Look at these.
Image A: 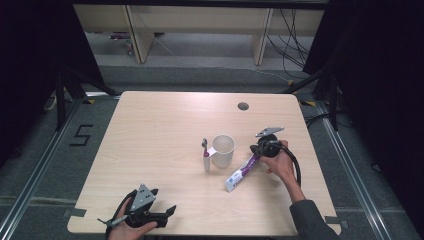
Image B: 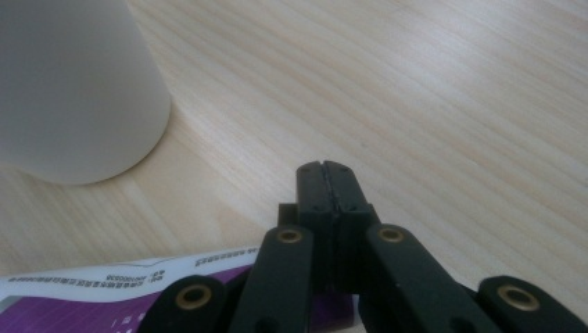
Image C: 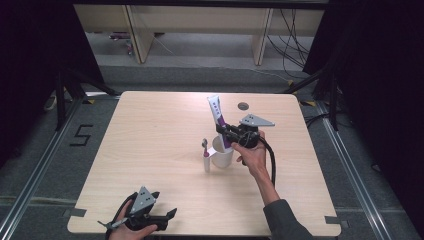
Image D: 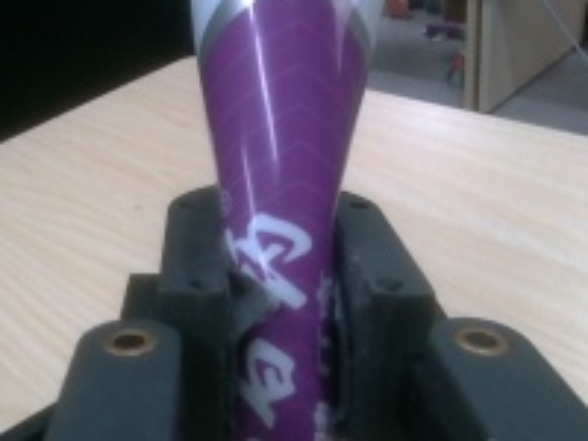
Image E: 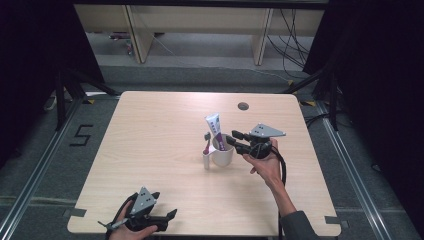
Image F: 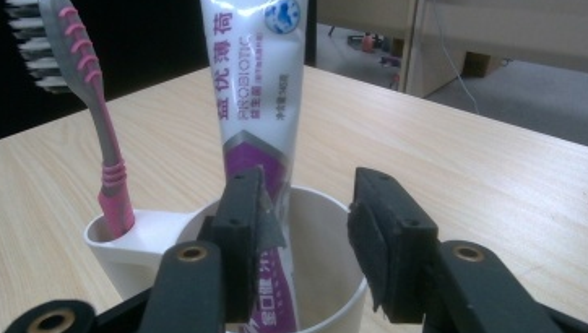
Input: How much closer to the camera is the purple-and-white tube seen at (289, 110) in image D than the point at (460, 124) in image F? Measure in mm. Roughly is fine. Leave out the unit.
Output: 307
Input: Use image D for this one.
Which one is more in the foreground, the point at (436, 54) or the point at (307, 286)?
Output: point at (307, 286)
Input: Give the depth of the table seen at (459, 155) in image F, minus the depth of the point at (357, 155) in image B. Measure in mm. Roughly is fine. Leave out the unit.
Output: 200
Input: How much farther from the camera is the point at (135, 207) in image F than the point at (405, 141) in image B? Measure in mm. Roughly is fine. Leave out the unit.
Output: 154
